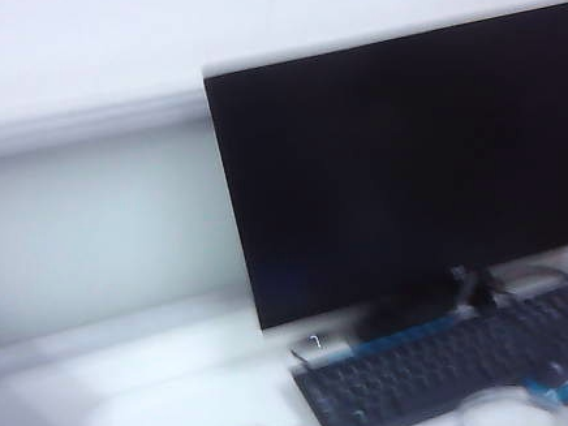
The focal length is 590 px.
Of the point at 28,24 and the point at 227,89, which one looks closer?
the point at 227,89

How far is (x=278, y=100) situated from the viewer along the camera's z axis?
675 millimetres

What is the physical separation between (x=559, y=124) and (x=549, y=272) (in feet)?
0.870

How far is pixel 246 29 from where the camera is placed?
0.769 metres

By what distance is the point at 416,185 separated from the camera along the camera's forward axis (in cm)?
73.7

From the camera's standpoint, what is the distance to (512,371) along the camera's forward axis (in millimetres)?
659

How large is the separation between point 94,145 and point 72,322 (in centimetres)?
23.8

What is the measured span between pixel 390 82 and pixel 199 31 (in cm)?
24.6

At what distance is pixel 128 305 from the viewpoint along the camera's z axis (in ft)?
2.638

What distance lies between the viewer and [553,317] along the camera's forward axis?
748 millimetres

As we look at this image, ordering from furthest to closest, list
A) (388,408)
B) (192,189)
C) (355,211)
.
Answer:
(192,189) → (355,211) → (388,408)

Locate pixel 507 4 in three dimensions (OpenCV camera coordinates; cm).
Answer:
(31.6, -29.4, 85.7)

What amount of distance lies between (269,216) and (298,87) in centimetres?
15.2

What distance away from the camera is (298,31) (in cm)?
78.6

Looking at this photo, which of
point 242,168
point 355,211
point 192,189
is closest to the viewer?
point 242,168

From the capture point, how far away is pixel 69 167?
0.744m

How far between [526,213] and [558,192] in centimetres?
5.1

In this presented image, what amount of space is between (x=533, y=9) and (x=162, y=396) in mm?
671

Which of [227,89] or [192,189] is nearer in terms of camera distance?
[227,89]

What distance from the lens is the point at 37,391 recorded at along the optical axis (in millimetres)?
763

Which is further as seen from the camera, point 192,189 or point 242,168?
point 192,189

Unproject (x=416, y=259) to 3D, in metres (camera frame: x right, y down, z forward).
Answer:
(0.173, 0.061, 0.764)

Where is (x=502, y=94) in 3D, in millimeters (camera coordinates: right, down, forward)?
(268, -145, 735)
